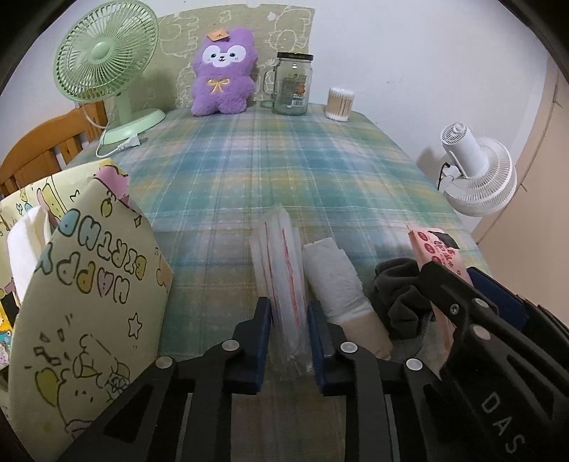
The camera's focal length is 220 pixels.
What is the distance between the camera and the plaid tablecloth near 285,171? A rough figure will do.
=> 24 centimetres
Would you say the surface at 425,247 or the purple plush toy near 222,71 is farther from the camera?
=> The purple plush toy near 222,71
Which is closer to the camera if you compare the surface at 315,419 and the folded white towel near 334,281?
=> The surface at 315,419
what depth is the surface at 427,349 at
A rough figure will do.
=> 12 centimetres
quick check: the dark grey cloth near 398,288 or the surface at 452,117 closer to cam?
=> The dark grey cloth near 398,288
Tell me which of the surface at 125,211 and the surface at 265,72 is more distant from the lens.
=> The surface at 265,72
